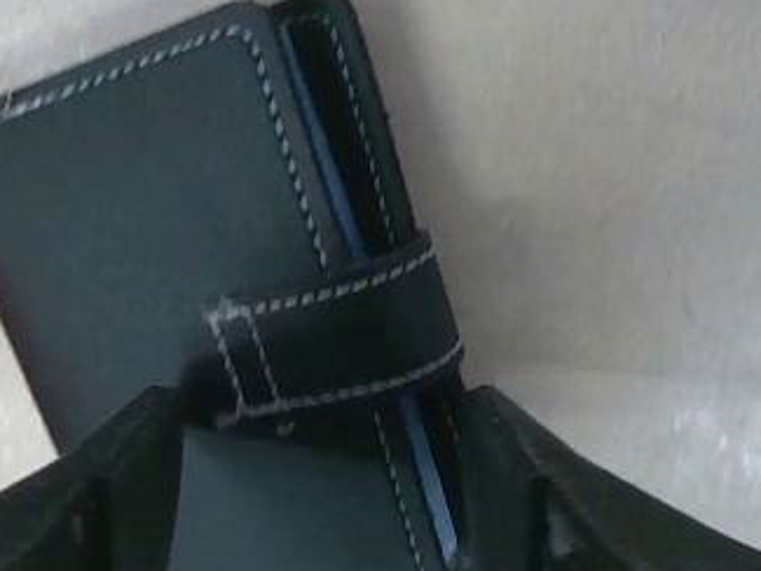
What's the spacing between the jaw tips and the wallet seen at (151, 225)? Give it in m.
0.040 m.
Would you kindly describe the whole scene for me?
A dark, wallet-like item with pale contrast stitching lies on a light beige surface, held closed by a strap. A strip of blue shows along its open edge. Two dark gripper fingers reach in from the bottom of the view.
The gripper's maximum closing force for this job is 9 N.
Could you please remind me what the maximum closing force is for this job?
9 N.
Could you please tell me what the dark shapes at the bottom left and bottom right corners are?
They appear to be the fingers of the gripper.
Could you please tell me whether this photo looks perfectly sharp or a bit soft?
A bit soft and blurry.
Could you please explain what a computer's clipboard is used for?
It temporarily holds copied or cut data so that it can be pasted elsewhere.
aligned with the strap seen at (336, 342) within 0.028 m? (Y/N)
Y.
